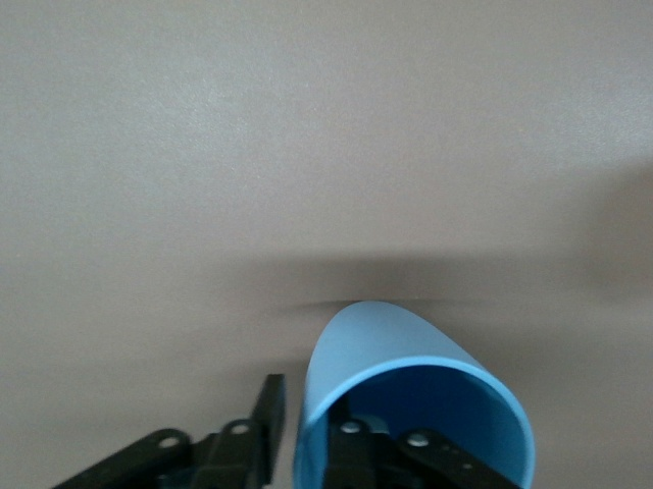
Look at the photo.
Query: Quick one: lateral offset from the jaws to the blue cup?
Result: 5.2 centimeters to the right
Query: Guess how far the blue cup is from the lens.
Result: 22.0 centimeters
